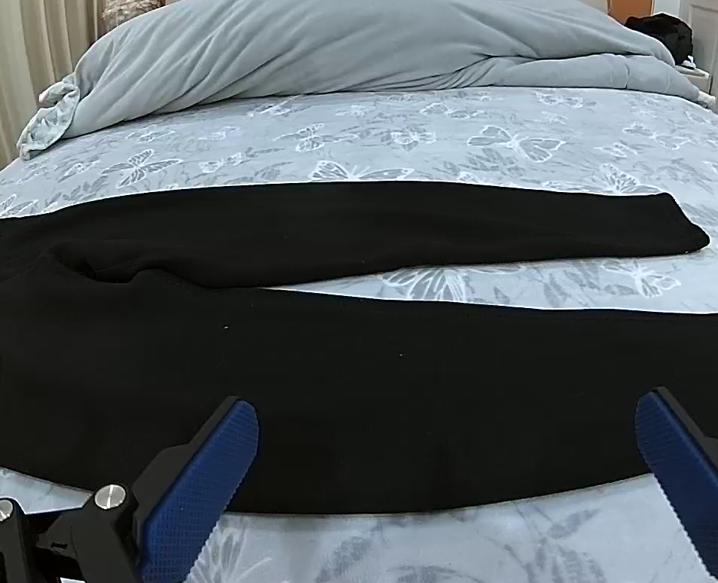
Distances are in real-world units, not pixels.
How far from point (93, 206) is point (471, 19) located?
32.08 inches

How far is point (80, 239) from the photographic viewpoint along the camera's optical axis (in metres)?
0.397

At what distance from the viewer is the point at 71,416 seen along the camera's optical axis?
0.263m

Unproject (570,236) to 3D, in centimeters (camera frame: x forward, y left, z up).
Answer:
(38.7, -19.1, 4.9)

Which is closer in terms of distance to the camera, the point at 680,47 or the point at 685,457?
the point at 685,457

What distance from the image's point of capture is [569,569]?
0.176m

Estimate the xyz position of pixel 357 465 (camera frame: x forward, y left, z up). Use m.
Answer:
(0.236, 0.003, -0.092)

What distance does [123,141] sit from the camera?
795 mm

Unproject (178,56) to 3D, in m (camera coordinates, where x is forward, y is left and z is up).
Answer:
(0.826, 0.398, 0.473)

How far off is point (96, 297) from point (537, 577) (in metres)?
0.368

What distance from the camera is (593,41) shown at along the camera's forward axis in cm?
94.4

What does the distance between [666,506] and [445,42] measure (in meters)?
0.922

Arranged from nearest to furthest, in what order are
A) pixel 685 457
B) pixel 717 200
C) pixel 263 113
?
pixel 685 457
pixel 717 200
pixel 263 113

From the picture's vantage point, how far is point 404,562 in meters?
0.195

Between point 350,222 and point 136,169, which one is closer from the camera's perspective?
point 350,222

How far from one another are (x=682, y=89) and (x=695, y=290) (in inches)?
37.33

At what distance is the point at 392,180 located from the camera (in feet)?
1.754

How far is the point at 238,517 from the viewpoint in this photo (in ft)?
0.721

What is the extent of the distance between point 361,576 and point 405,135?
600 millimetres

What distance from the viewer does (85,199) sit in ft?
1.900

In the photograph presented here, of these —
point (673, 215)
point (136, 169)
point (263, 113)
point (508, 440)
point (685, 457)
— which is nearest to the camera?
point (685, 457)

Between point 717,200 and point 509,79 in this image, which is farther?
point 509,79

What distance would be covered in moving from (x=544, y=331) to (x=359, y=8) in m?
0.787
